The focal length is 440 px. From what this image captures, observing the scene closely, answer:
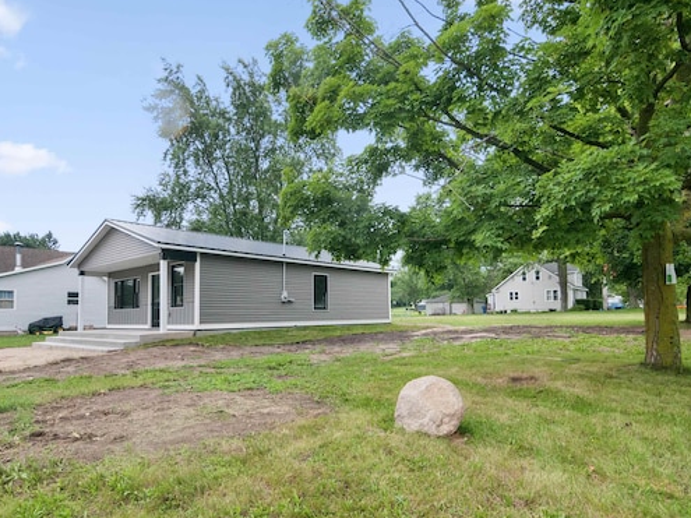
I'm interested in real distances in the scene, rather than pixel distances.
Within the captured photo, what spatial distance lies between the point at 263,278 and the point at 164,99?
1479 cm

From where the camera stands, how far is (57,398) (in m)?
5.47

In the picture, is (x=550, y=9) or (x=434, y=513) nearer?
(x=434, y=513)

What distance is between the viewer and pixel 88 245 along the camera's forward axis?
16236 mm

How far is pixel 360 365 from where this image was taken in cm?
760

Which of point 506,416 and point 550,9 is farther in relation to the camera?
point 550,9

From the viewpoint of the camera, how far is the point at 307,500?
102 inches

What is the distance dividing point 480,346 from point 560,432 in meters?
6.47

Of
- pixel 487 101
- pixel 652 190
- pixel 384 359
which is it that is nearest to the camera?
pixel 652 190

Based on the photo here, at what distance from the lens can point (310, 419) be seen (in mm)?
4151

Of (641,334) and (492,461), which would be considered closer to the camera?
(492,461)

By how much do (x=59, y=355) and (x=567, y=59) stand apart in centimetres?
1260

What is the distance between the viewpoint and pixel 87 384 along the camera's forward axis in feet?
21.1

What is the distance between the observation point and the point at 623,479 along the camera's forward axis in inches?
112

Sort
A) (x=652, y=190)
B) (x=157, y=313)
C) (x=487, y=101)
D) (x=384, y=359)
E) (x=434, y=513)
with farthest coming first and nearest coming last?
(x=157, y=313)
(x=384, y=359)
(x=487, y=101)
(x=652, y=190)
(x=434, y=513)

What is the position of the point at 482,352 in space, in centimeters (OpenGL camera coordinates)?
(281, -191, -907)

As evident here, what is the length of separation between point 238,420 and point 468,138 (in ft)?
17.5

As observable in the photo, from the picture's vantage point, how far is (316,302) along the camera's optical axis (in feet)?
58.3

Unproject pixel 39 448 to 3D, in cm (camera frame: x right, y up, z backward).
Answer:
(-240, -149, -354)

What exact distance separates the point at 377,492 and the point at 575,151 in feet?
17.2

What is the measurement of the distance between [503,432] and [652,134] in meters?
3.53

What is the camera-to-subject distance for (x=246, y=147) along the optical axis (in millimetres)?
25205

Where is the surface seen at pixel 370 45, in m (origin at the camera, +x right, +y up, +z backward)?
(0.36, 3.06, -6.24)
